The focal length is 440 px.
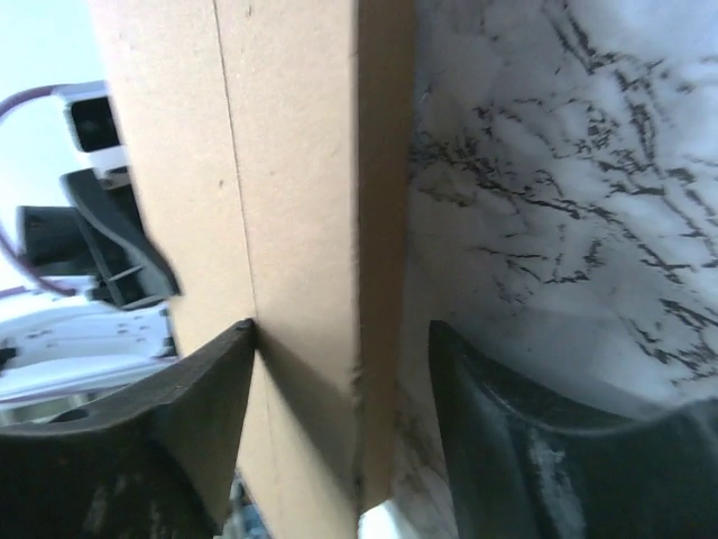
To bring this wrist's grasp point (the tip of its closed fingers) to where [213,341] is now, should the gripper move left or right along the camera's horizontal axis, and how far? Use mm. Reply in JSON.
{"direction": "left", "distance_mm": 35}

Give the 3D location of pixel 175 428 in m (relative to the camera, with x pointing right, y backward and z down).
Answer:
(-0.034, -0.080, 0.029)

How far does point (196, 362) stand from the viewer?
0.338ft

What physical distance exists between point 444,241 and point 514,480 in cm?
8.7

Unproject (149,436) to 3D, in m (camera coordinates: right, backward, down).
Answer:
(-0.035, -0.071, 0.027)

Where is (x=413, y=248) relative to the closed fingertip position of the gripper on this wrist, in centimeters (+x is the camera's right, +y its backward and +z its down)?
(2.5, -1.4, -2.8)

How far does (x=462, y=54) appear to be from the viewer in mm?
118

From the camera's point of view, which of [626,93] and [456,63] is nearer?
[626,93]

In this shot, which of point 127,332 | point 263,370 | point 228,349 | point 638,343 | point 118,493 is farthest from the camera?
point 127,332

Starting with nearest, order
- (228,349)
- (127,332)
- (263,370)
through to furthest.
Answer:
(228,349) < (263,370) < (127,332)

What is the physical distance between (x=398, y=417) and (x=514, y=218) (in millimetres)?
125

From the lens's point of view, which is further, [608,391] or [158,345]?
[158,345]

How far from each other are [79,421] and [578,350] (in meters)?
0.097

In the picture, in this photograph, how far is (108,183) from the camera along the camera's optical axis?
30.2 cm

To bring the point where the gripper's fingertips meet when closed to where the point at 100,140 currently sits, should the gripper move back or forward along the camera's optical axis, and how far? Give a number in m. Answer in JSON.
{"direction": "forward", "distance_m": 0.173}

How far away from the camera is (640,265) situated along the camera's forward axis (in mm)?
80

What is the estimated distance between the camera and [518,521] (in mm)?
68

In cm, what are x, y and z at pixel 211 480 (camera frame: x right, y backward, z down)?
(-3.4, -9.8, 4.6)

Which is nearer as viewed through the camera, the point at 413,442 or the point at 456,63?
the point at 456,63

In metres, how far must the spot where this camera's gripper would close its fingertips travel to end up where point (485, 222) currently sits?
0.059

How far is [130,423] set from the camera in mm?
67

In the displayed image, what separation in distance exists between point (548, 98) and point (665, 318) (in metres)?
0.050

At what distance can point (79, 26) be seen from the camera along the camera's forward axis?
28.82 inches

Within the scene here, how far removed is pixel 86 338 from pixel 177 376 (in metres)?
0.601

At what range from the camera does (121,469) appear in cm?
6.3

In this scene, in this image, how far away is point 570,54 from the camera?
0.284ft

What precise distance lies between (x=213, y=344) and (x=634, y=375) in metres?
0.099
